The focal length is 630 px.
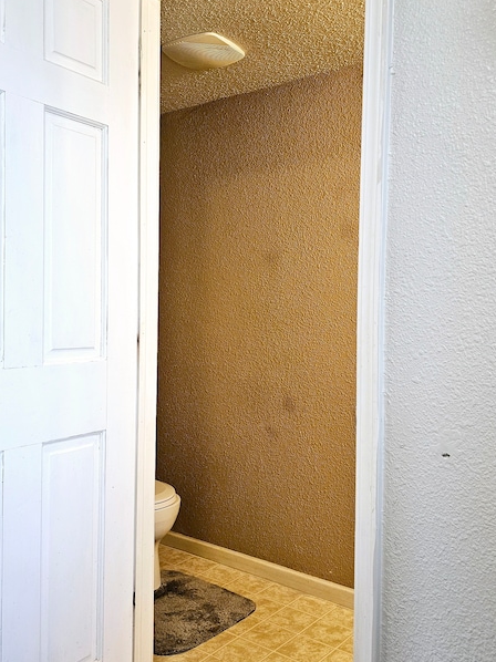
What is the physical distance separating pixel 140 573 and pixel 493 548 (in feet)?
3.49

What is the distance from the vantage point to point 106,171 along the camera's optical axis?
1.63 m

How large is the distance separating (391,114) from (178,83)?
1885 mm

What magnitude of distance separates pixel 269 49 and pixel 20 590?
214 cm

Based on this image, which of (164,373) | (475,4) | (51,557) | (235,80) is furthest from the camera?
(164,373)

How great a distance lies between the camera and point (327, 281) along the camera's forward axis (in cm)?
274

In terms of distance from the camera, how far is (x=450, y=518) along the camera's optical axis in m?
1.20

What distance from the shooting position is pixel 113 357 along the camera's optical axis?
1.68 metres

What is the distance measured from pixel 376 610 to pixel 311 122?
2.11m

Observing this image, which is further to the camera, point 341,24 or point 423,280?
point 341,24

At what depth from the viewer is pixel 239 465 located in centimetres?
304

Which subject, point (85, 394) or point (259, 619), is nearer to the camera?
point (85, 394)

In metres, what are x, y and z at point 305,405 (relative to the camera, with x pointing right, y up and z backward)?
(0.25, -0.33, -2.81)

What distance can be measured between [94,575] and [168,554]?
161cm

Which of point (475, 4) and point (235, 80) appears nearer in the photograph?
point (475, 4)

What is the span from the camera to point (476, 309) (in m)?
1.17

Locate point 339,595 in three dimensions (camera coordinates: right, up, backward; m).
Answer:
(0.38, -1.11, -2.68)

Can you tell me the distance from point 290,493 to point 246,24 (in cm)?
196

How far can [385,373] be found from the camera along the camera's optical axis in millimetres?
1278

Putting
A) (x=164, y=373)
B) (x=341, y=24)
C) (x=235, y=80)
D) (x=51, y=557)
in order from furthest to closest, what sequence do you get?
(x=164, y=373), (x=235, y=80), (x=341, y=24), (x=51, y=557)

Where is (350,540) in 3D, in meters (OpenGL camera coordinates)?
(0.43, -0.88, -2.68)

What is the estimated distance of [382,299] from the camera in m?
1.27

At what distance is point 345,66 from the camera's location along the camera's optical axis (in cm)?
269
